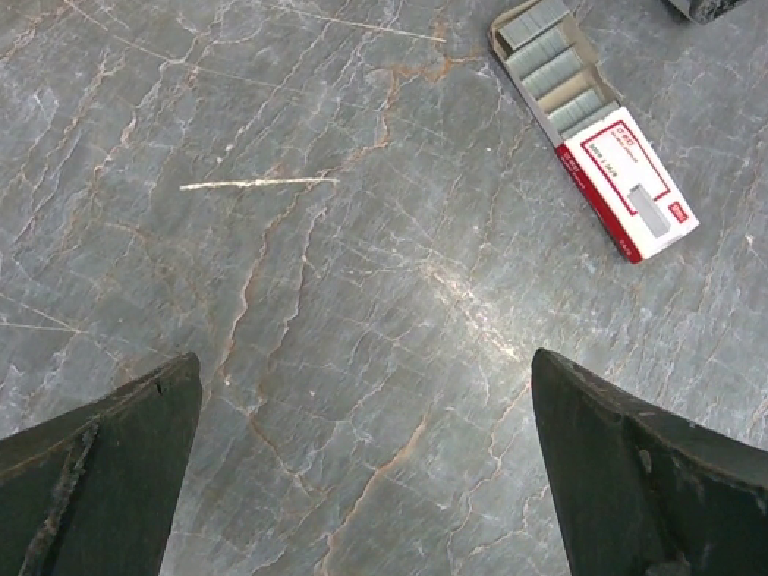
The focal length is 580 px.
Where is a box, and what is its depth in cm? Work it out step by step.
Pixel: (541, 44)
Edges: (518, 7), (664, 248)
Size in pixels = sqrt((664 - 518)**2 + (248 - 7)**2) = 282 px
Actual size ~ 13.6 cm
Depth = focal length * actual size / size in pixels = 580 * 13.6 / 282 = 28.0 cm
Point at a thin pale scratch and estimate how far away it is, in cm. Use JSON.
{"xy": [361, 25], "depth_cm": 27.3}
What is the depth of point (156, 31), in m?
0.256
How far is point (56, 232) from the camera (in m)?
0.242
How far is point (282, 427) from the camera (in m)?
0.252
